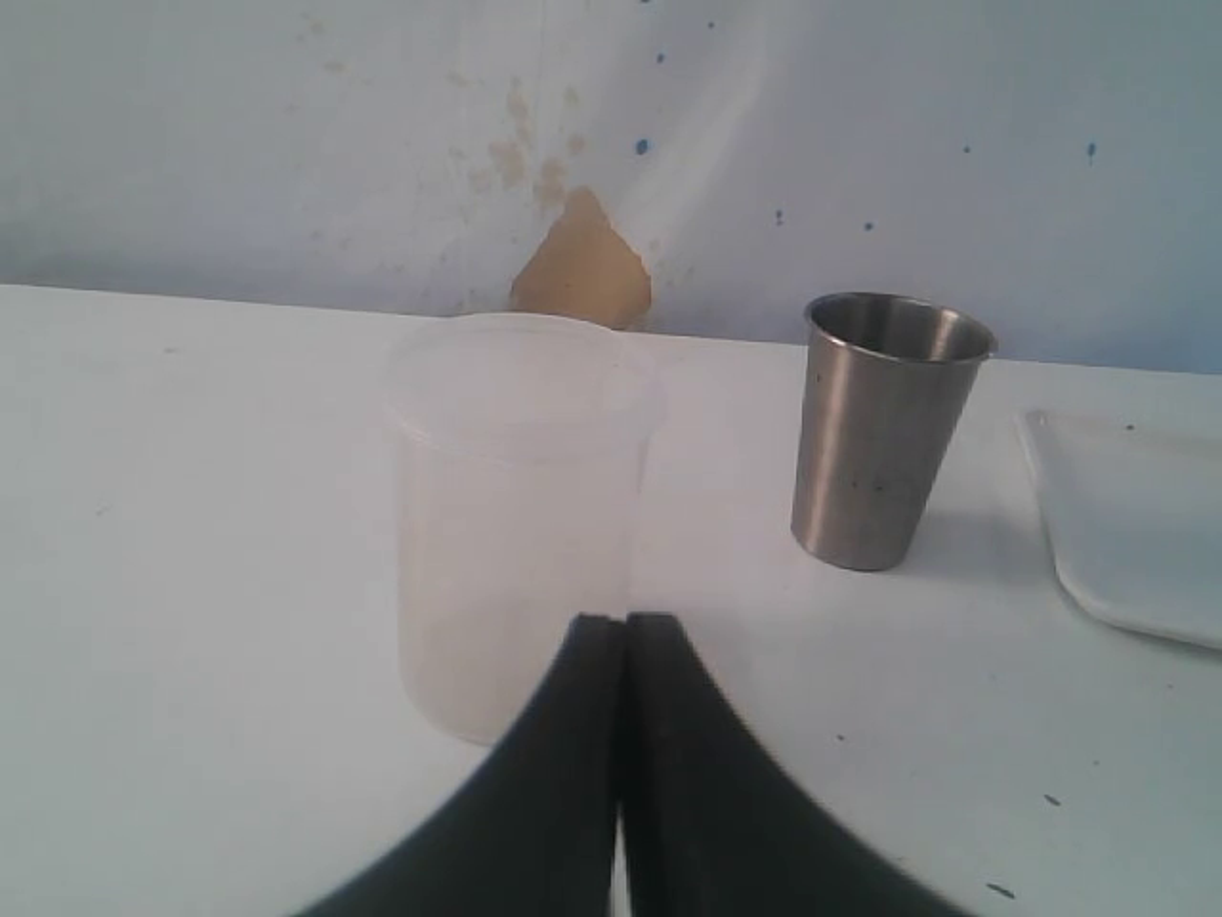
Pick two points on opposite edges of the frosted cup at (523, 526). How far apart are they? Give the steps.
Physical size ≈ 8.0 cm
Endpoints: (400, 532), (632, 521)
Apparent size = √((632 - 400)² + (532 - 521)²) = 232 px
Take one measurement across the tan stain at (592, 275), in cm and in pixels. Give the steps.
Physical size ≈ 10.3 cm
Endpoints: (542, 243), (645, 308)
Apparent size = √((645 - 542)² + (308 - 243)²) = 122 px
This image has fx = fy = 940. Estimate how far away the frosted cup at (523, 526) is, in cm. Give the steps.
Distance = focal length · physical size / apparent size = 940 · 8.0 / 232 = 32.4 cm
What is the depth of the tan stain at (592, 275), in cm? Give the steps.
Distance = focal length · physical size / apparent size = 940 · 10.3 / 122 = 79.4 cm
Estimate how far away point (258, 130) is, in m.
0.728
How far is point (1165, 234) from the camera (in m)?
0.754
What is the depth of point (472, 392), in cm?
30.8
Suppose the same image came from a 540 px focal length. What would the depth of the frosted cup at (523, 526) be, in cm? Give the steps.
Distance = focal length · physical size / apparent size = 540 · 8.0 / 232 = 18.6 cm
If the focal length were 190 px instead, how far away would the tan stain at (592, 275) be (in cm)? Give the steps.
Distance = focal length · physical size / apparent size = 190 · 10.3 / 122 = 16.0 cm
